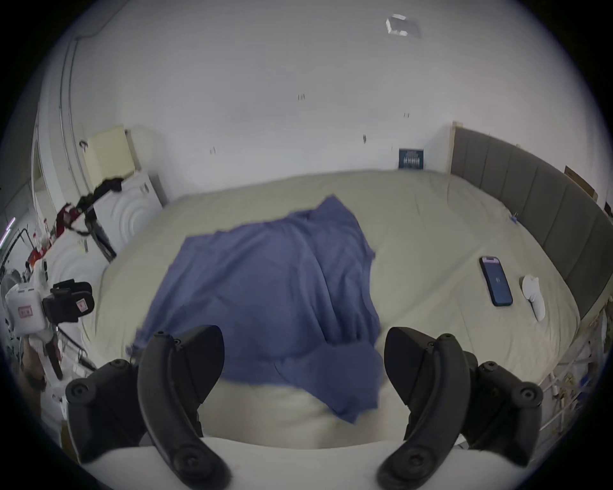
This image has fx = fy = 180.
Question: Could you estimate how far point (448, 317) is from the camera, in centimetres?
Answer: 27 cm

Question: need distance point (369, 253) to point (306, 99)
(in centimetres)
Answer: 93 cm

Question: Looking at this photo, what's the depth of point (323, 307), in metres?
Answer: 0.33 m

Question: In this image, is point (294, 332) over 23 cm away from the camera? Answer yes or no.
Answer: yes

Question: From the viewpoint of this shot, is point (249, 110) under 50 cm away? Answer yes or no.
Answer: no

